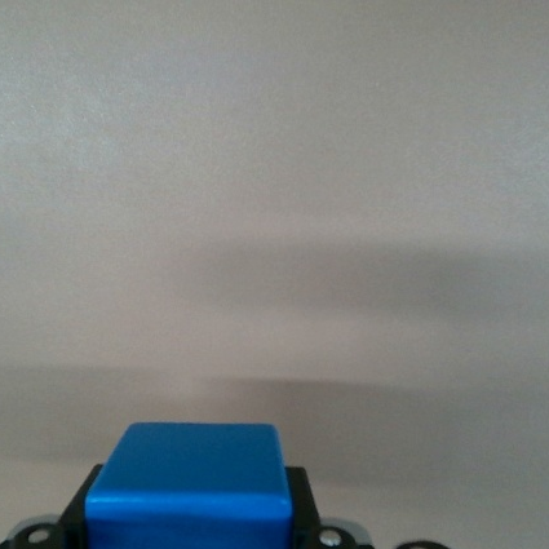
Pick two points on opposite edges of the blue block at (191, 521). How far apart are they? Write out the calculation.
Actual size: about 5.0 cm
Endpoints: (87, 521), (291, 521)
Size in the image = 291 - 87 = 204 px
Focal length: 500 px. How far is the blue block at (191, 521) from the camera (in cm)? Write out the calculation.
Depth = focal length * actual size / size in the image = 500 * 5.0 / 204 = 12.3 cm
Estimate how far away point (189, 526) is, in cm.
12.3
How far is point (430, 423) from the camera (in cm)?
25.1
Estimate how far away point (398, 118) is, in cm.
21.8
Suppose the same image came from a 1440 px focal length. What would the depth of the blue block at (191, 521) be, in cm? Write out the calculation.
Depth = focal length * actual size / size in the image = 1440 * 5.0 / 204 = 35.3 cm
